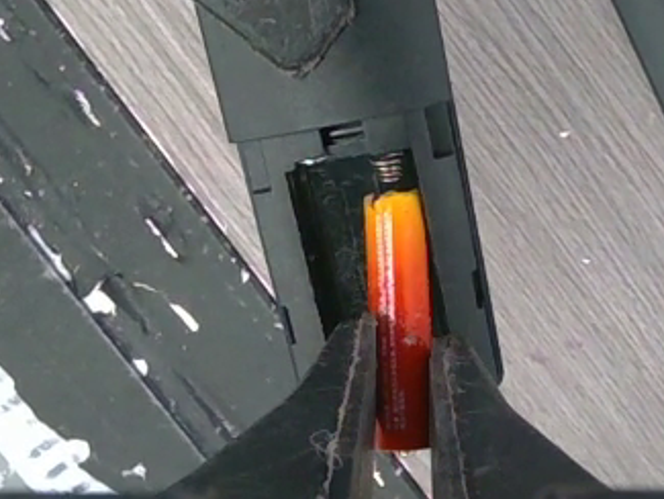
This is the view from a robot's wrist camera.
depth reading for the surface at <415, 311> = 15 cm
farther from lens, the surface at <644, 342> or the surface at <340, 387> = The surface at <644, 342>
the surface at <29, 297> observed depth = 36 cm
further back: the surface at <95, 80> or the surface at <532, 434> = The surface at <95, 80>
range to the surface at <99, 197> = 35 cm
